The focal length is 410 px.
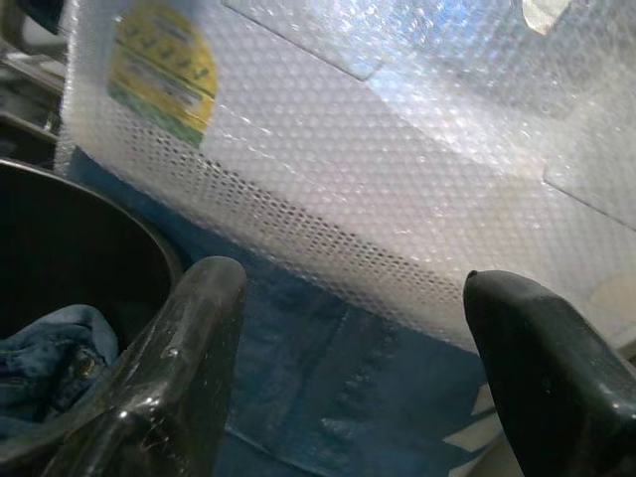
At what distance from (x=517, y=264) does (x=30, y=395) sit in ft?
1.303

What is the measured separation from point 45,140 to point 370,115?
15.93 inches

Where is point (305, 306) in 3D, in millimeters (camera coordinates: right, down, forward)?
(-16, 65, 375)

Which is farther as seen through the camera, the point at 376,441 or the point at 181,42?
the point at 376,441

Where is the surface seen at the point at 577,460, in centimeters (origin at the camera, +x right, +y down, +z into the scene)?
(3.9, 3.4, 6.1)

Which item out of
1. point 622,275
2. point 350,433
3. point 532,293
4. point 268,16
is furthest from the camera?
point 350,433

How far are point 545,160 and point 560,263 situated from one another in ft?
0.315

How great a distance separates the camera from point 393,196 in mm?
299

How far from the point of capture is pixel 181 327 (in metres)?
0.065

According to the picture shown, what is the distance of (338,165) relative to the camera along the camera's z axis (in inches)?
11.50

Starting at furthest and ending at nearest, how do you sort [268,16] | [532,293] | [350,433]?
[350,433] > [268,16] > [532,293]

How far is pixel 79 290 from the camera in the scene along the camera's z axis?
0.367m

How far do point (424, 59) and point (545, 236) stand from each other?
0.542 ft

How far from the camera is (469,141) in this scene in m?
0.274

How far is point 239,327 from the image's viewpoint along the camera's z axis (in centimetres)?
8.9

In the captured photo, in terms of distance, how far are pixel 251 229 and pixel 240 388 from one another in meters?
0.181

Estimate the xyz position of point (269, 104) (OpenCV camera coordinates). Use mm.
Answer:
(-37, -91, 278)

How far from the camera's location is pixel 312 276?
0.355 metres

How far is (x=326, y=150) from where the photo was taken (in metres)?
0.288

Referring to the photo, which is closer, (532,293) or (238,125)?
(532,293)

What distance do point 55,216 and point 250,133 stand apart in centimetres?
19.8

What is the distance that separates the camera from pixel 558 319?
0.226 ft
